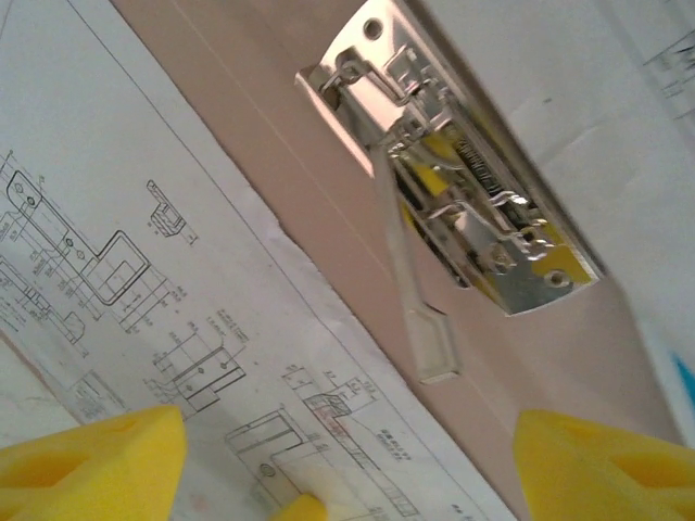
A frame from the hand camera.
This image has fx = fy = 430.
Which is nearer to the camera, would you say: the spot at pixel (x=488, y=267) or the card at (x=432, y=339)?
The nearer one is the card at (x=432, y=339).
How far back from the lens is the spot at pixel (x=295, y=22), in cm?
I'd estimate 12.4 centimetres.
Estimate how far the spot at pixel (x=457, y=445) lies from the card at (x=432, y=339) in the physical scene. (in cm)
Around 9.5 centimetres, point to point.
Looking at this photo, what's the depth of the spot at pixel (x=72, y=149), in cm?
Roughly 17.7 centimetres from the viewpoint.
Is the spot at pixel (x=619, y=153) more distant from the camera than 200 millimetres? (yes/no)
No.
